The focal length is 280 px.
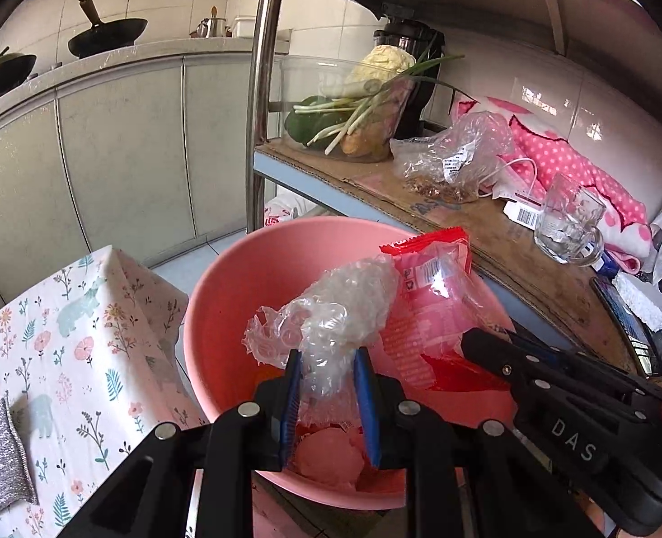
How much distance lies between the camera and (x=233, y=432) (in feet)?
0.206

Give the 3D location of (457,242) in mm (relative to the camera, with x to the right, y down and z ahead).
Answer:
(83, -18, 169)

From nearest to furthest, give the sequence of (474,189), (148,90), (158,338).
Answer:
(158,338) → (474,189) → (148,90)

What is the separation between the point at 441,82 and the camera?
0.382m

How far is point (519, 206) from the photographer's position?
31.1cm

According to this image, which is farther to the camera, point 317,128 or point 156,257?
point 156,257

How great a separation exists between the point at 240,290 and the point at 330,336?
0.109 m

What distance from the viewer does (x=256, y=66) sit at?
36.2cm

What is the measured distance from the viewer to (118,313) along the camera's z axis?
17.3 centimetres

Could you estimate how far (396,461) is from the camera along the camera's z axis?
0.200 ft

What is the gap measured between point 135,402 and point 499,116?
41.2 cm

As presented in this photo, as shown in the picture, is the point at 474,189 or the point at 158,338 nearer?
the point at 158,338

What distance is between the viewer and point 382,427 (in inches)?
2.76

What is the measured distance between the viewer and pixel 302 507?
0.235 meters

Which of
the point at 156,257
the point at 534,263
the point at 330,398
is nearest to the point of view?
the point at 330,398

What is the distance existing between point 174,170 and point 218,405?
0.887m

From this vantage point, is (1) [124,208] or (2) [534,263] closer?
(2) [534,263]

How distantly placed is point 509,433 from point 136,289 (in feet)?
1.077

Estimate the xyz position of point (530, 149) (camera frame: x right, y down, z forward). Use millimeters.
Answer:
(354, -221, 371)

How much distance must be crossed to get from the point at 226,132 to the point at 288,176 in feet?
1.980

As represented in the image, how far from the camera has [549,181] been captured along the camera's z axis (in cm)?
35.2

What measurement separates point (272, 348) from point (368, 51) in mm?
815

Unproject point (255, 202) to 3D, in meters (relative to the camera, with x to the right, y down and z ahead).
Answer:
(-0.147, -0.131, 0.522)
